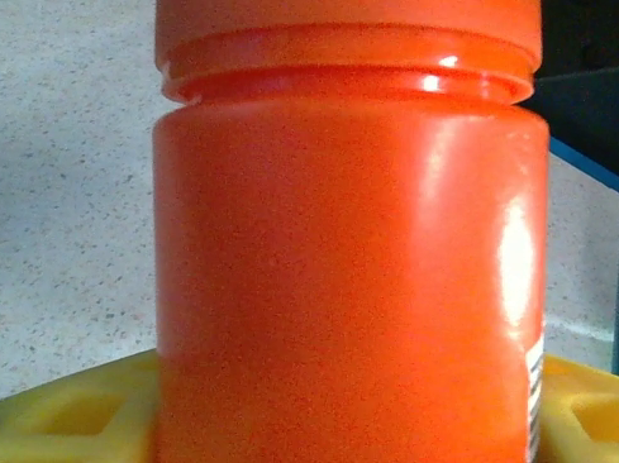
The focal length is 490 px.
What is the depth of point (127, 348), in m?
0.304
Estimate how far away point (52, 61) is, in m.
0.452
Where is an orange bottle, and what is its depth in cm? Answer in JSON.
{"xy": [344, 267], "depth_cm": 4.9}
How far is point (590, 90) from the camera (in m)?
0.625
